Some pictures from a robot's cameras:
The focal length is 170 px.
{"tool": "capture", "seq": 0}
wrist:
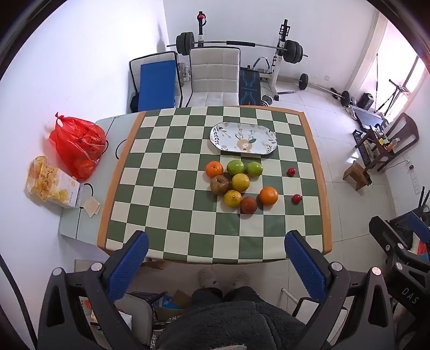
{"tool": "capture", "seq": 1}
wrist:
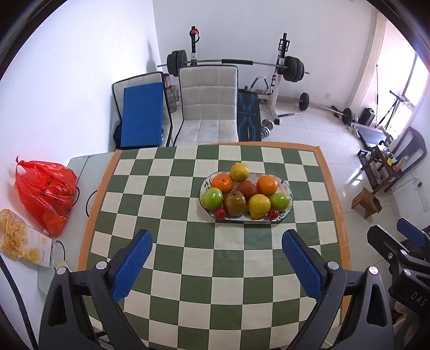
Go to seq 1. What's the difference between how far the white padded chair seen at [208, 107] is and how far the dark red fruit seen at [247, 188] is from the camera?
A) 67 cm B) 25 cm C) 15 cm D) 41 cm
A
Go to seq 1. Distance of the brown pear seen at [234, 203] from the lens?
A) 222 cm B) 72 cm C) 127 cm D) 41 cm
D
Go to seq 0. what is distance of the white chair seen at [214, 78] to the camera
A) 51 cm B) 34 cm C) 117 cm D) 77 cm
C
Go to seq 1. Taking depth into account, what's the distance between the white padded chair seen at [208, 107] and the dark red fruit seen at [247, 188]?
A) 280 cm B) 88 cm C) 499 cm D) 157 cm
B
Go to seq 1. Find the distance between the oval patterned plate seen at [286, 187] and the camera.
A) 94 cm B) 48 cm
B
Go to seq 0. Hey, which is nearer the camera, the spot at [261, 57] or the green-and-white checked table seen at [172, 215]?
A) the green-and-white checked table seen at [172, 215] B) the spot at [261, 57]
A
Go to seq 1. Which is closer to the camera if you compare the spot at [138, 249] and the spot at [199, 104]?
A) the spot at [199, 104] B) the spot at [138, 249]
B
